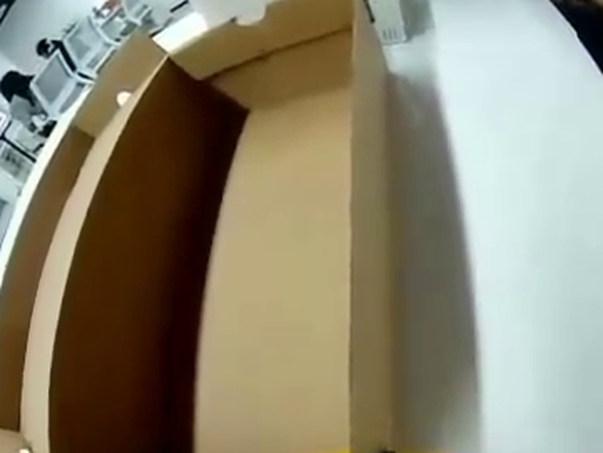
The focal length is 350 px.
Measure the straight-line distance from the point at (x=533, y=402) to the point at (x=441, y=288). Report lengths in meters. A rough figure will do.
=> Approximately 0.07 m
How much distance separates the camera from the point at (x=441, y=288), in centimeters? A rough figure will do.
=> Approximately 16 cm
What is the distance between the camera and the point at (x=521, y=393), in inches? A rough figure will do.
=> Approximately 5 in
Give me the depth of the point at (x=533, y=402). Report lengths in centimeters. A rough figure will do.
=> Approximately 12 cm
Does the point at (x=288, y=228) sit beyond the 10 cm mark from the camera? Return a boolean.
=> True
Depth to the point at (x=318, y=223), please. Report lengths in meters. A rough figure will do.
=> Approximately 0.21 m
